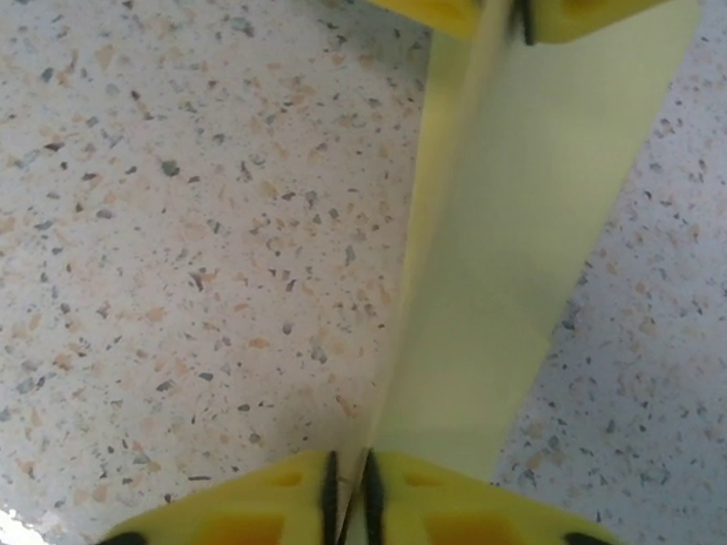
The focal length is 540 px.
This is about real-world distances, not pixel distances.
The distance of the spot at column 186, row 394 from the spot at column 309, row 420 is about 2.6 cm.
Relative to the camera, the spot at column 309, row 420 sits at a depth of 11.2 cm.
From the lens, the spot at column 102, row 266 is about 10.6 cm away.
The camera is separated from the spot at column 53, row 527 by 9.7 cm.
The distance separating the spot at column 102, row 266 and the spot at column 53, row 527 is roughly 5.0 cm.
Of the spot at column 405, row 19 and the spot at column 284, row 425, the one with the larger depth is the spot at column 405, row 19.
